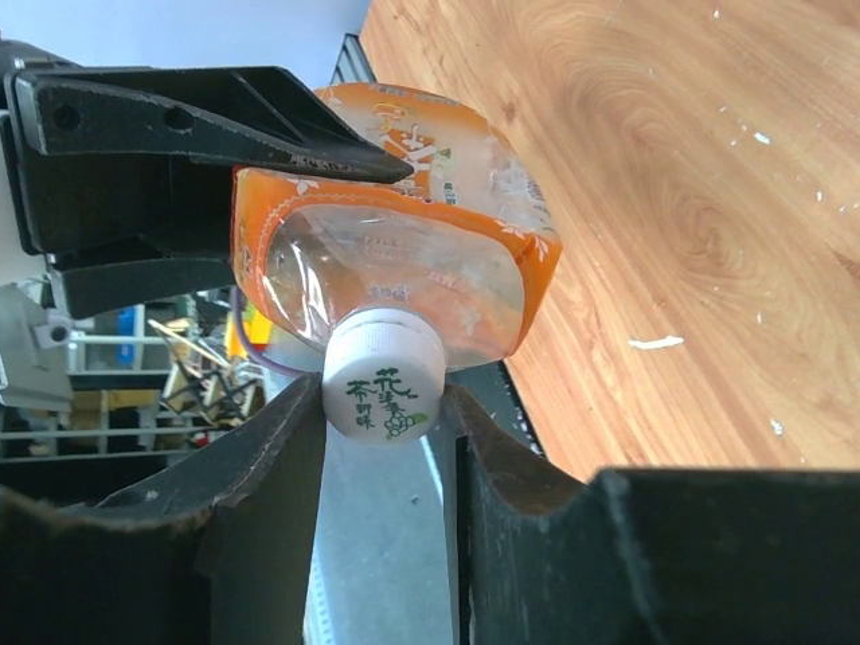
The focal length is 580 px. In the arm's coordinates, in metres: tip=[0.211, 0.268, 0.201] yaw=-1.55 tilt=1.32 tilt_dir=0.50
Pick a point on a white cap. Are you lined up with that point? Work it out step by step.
White cap: at (384, 356)
Where the gripper would land, going straight down: (793, 393)
Error right in the picture: about 0.017 m (measured in the arm's xy plane; from this camera angle, the point appears left of the landing spot)
Error up in the picture: about 0.006 m
Picture right, in the arm's axes = (cos(yaw), sin(yaw)) = (cos(-1.55), sin(-1.55)) = (0.021, -1.000)
Picture up, in the arm's axes = (-sin(yaw), cos(yaw)) = (1.000, 0.021)
Move = error right * picture right + error up * picture up = 0.017 * (0.021, -1.000) + 0.006 * (1.000, 0.021) = (0.006, -0.017) m
Goal = tip + move = (0.211, 0.268) + (0.006, -0.017) = (0.217, 0.251) m
Length of the move = sqrt(0.006^2 + (-0.017)^2) = 0.018 m
Lined up (within 0.02 m)? 0.018 < 0.02, so yes
